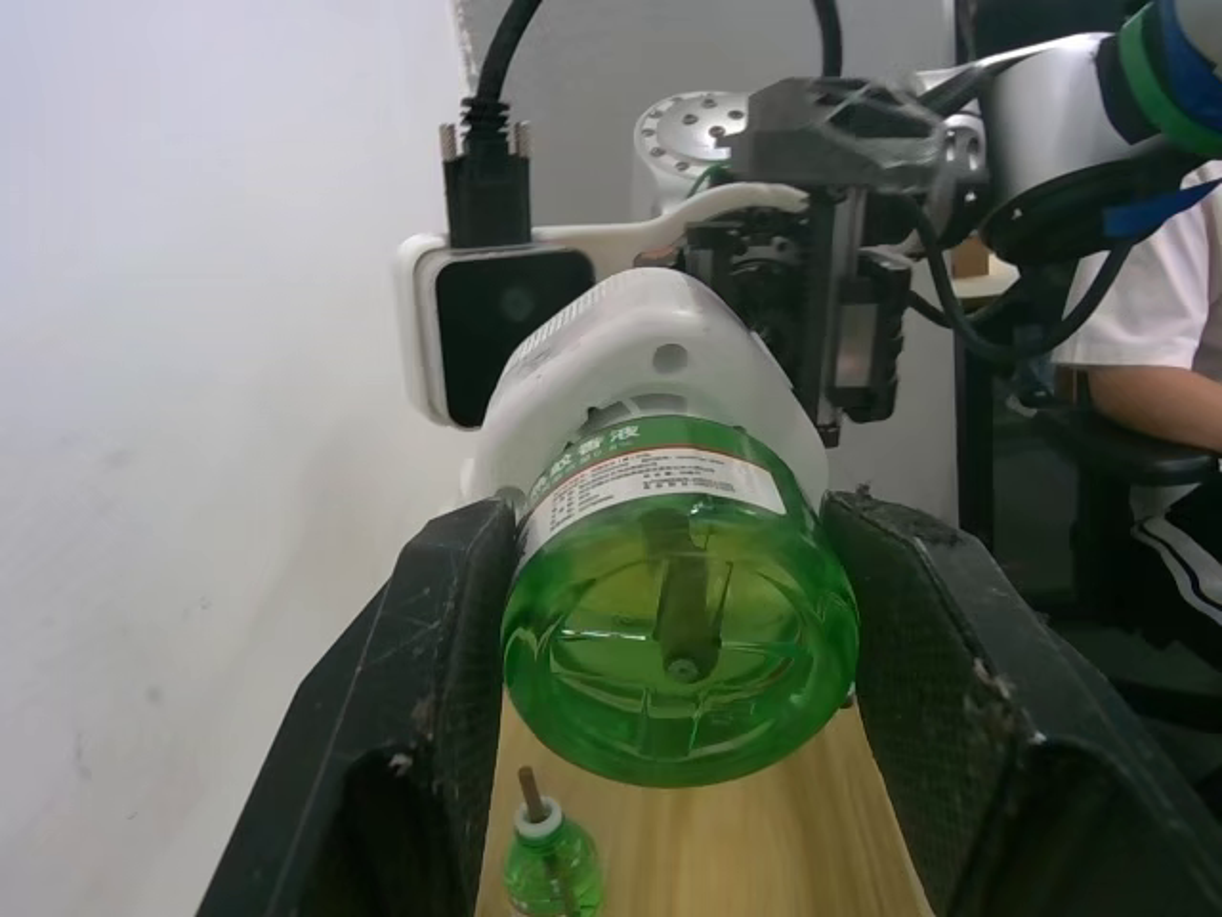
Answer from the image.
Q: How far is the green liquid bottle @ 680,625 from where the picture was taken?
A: It's roughly 86 mm from the lens.
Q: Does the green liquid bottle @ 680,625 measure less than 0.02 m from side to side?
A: No.
